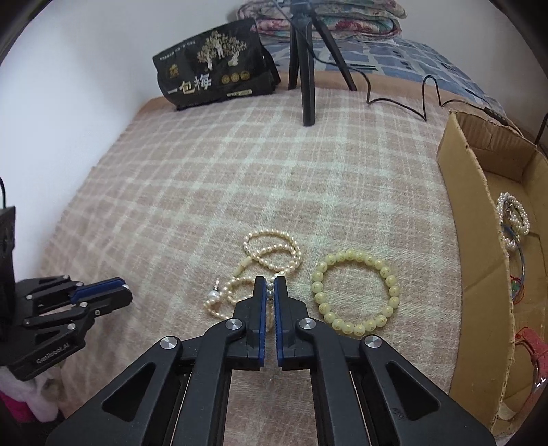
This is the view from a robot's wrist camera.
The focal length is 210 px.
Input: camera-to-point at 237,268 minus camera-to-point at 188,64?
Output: -12.7 centimeters
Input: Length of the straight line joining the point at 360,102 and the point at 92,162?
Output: 57.9 centimeters
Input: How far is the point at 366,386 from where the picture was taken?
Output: 5.1 centimeters
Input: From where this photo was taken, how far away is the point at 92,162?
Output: 36.6 centimeters
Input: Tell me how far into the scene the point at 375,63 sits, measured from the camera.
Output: 38.3 centimeters
